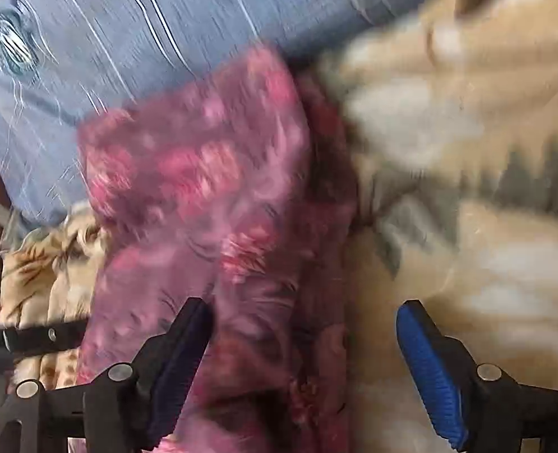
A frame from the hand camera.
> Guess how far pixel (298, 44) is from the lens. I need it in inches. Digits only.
7.6
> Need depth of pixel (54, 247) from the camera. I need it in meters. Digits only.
0.542
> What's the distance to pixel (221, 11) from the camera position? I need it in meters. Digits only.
0.200
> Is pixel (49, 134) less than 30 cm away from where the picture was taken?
nope
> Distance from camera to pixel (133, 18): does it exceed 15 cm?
yep
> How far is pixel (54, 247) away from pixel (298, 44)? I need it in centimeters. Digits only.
57.6
